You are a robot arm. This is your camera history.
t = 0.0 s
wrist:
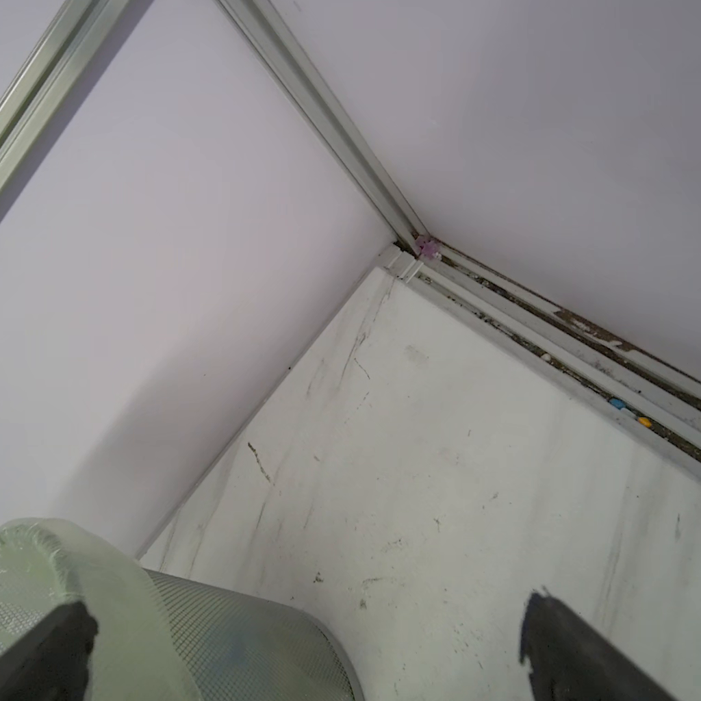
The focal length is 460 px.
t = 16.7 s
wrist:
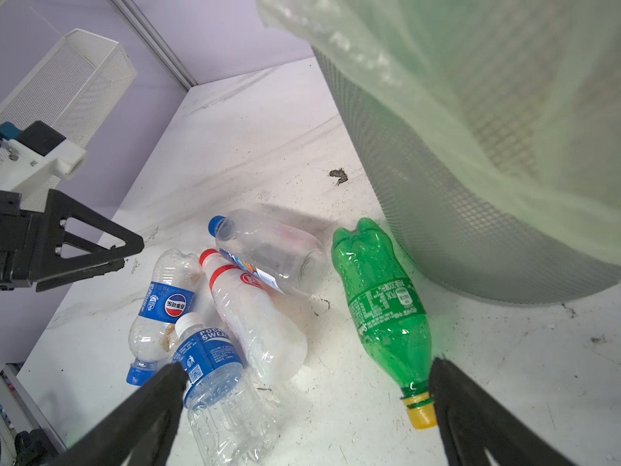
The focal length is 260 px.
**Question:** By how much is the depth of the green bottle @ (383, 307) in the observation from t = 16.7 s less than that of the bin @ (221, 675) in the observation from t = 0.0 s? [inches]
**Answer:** 3.0 inches

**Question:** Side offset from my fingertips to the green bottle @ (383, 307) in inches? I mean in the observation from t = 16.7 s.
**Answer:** 2.5 inches right

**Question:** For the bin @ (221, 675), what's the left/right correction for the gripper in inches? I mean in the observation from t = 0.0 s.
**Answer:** 2.0 inches left

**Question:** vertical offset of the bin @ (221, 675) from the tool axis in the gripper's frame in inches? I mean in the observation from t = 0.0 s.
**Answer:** 7.9 inches down

